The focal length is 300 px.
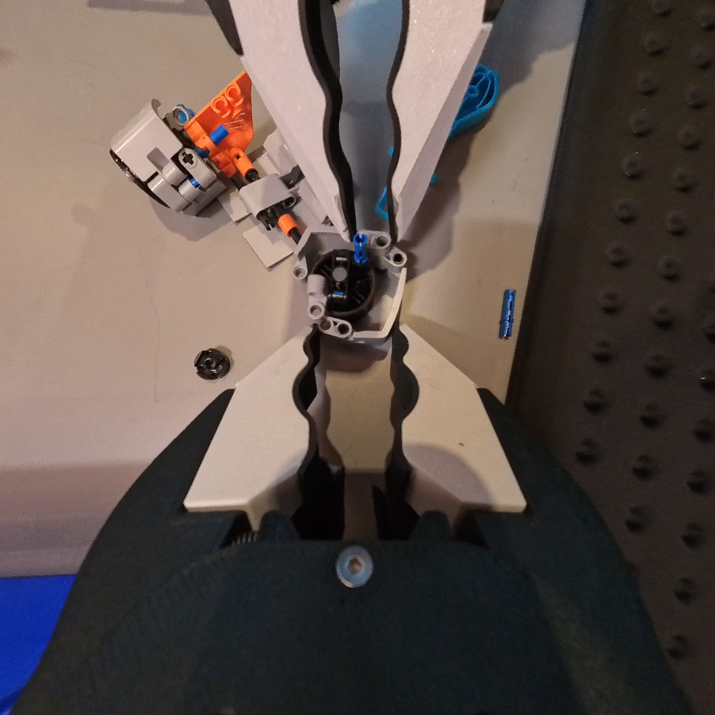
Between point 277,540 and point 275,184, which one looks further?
point 275,184

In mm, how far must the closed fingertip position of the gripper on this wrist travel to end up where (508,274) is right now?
83

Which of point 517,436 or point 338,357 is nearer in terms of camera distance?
point 517,436

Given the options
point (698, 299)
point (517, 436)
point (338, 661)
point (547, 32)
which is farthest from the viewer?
point (547, 32)

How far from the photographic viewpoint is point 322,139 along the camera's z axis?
9.6 cm

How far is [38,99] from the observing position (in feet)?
0.562

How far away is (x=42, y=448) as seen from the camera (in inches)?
5.88

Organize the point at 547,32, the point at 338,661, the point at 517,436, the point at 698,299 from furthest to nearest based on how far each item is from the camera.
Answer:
1. the point at 547,32
2. the point at 698,299
3. the point at 517,436
4. the point at 338,661

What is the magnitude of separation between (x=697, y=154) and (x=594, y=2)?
10.4cm

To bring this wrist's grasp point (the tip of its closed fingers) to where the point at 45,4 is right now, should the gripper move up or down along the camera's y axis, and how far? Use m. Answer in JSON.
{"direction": "up", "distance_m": 0.194}

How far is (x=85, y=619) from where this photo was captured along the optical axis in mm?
47

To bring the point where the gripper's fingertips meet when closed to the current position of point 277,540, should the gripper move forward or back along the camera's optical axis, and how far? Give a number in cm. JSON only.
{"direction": "back", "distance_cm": 9.6}

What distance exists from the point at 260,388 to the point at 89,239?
0.501 feet

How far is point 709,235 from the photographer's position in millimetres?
135

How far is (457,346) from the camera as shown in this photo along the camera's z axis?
15.3 cm

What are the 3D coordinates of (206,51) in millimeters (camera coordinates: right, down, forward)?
(-88, -177, 173)

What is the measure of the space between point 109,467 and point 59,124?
193mm

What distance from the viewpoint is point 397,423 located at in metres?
0.148

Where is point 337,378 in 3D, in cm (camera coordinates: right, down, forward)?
(-1.0, 1.0, 15.2)

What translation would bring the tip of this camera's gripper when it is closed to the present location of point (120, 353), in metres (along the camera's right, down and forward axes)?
(-0.122, 0.014, 0.003)

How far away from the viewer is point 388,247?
5.08 inches

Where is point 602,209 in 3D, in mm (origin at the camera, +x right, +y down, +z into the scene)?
(113, -68, 138)

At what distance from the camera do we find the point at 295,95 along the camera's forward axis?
89 millimetres

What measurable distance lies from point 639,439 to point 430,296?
0.356 ft

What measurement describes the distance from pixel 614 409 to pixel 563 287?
5.8cm

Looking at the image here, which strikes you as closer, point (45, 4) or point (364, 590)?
point (364, 590)

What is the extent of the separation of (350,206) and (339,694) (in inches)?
5.06
